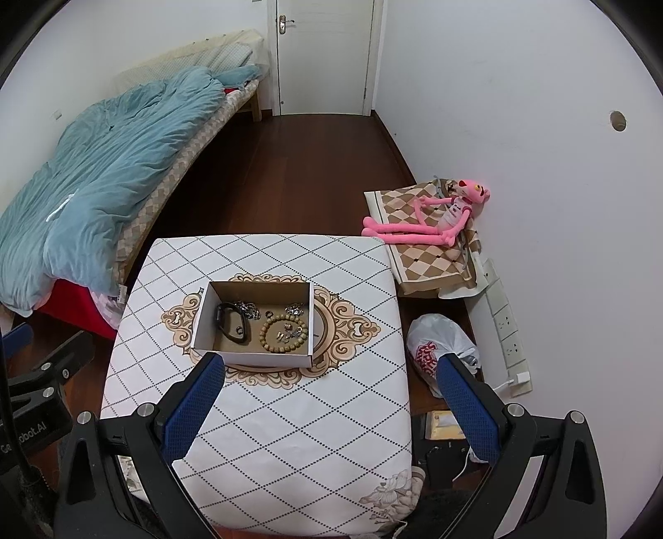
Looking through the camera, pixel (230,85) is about 123.9 centimeters away.
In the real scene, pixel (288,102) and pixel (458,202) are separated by 198.6 centimeters, point to point.
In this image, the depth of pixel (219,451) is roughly 30.0 centimeters.
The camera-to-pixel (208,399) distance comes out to 8.9 centimeters.
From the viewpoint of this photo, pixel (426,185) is 93.0 centimeters away.
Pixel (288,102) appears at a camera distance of 191.8 centimeters.
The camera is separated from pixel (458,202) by 75.4 centimeters.
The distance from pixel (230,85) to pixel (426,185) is 144.4 centimeters.
